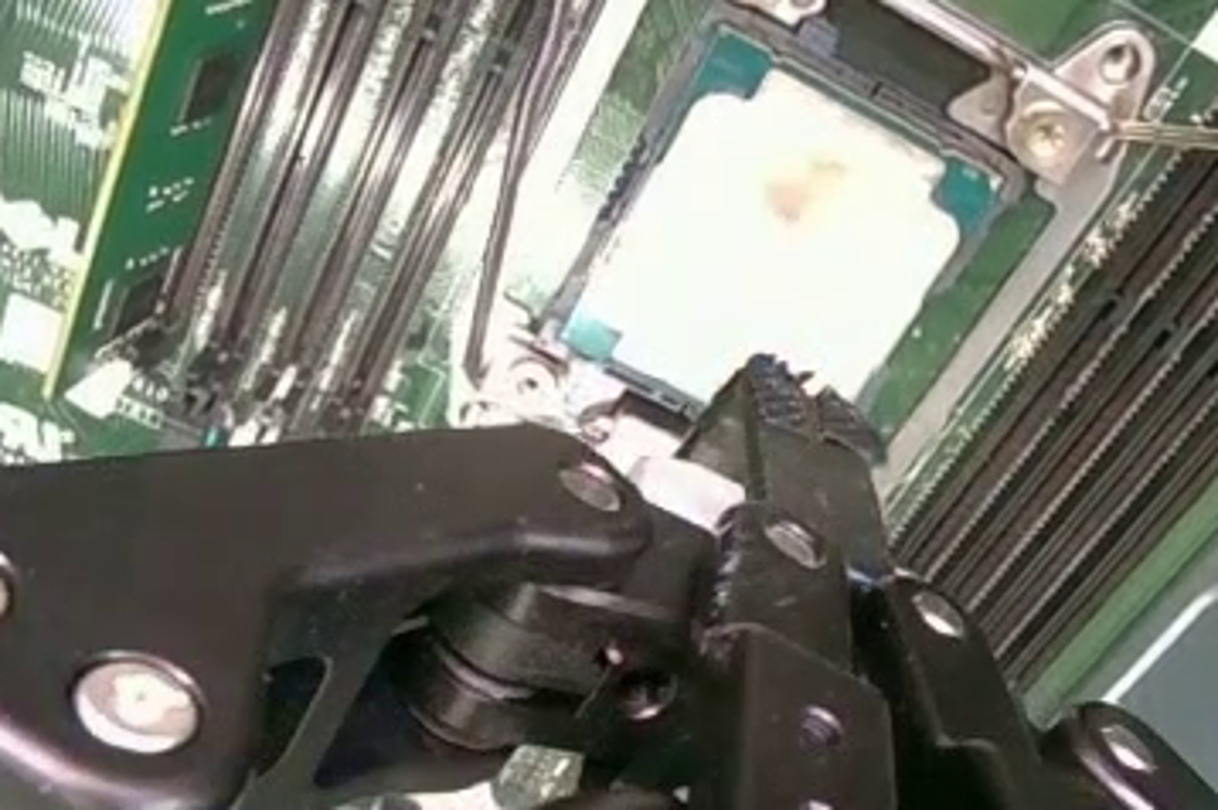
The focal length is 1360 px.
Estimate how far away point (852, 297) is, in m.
0.196
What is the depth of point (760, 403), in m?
0.155
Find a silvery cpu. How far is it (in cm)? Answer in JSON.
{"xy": [777, 233], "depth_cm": 19.1}
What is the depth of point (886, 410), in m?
0.215
